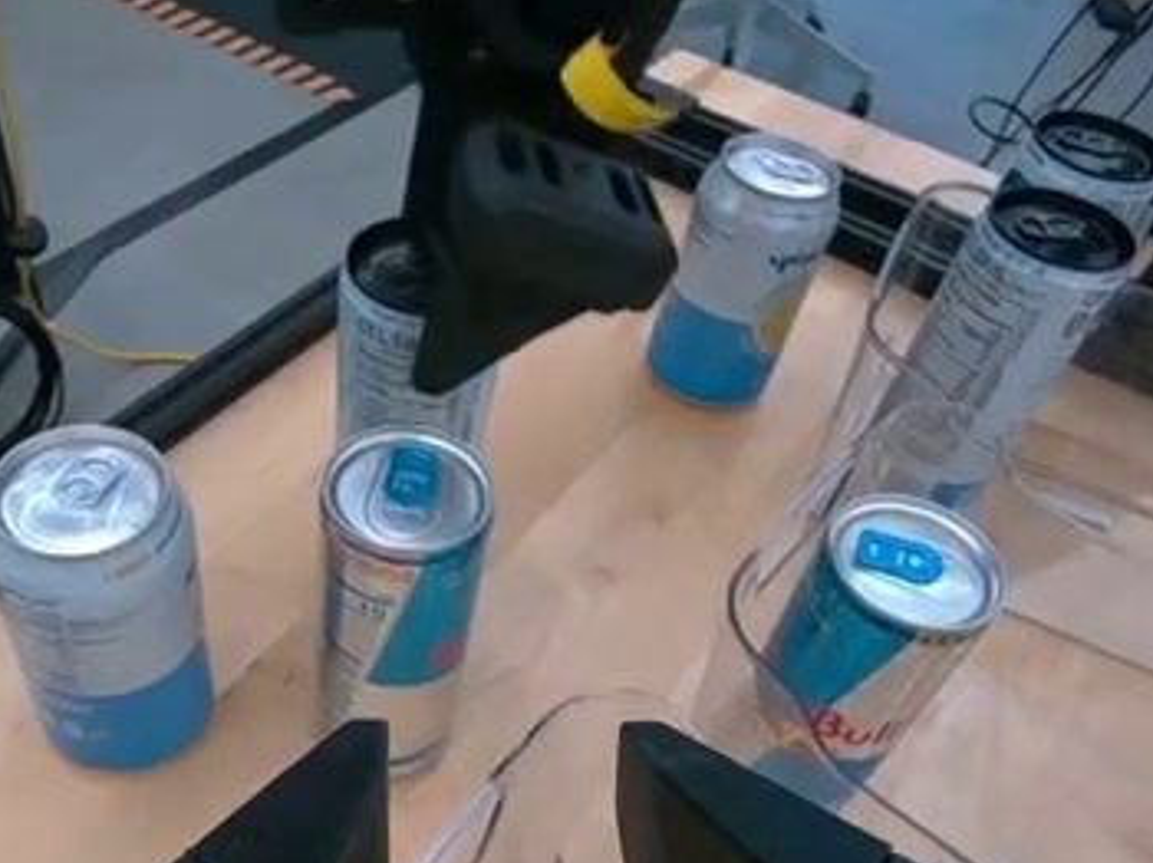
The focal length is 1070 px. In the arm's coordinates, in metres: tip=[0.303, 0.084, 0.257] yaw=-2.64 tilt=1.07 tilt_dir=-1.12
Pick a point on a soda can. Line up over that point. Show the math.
Soda can: at (90, 522)
Where the gripper would land: below the picture
Error right in the picture ≈ -0.096 m
Error up in the picture ≈ 0.164 m
Picture right, in the arm's axes = (cos(yaw), sin(yaw)) = (cos(-2.64), sin(-2.64)) = (-0.877, -0.481)
Picture up, in the arm's axes = (-sin(yaw), cos(yaw)) = (0.481, -0.877)
Move = error right × picture right + error up × picture up = -0.096 × (-0.877, -0.481) + 0.164 × (0.481, -0.877) = (0.163, -0.098) m
New position = tip + move = (0.303, 0.084) + (0.163, -0.098) = (0.466, -0.014) m
Distance to move = √(0.163² + (-0.098)²) = 0.190 m
Already lined up (within 0.02 m)? 0.190 ≥ 0.02, so no
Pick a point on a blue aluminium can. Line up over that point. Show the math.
Blue aluminium can: at (762, 225)
Where the gripper would land: below the picture
Error right in the picture ≈ 0.155 m
Error up in the picture ≈ 0.377 m
Picture right, in the arm's axes = (cos(yaw), sin(yaw)) = (cos(-2.64), sin(-2.64)) = (-0.877, -0.481)
Picture up, in the arm's axes = (-sin(yaw), cos(yaw)) = (0.481, -0.877)
Move = error right × picture right + error up × picture up = 0.155 × (-0.877, -0.481) + 0.377 × (0.481, -0.877) = (0.045, -0.405) m
New position = tip + move = (0.303, 0.084) + (0.045, -0.405) = (0.348, -0.321) m
Distance to move = √(0.045² + (-0.405)²) = 0.407 m
Already lined up (within 0.02 m)? 0.407 ≥ 0.02, so no
